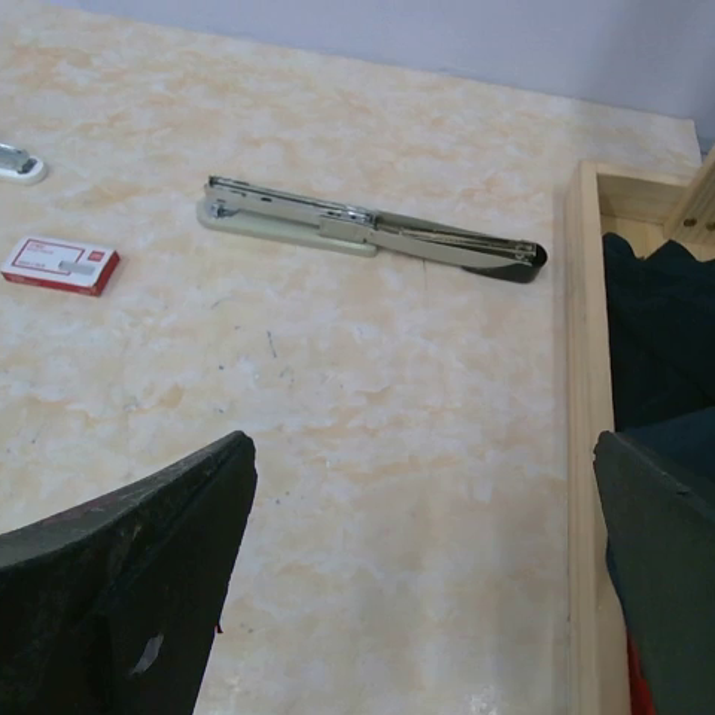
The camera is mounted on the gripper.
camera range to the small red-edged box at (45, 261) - 42.7 cm
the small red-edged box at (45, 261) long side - 7.3 cm
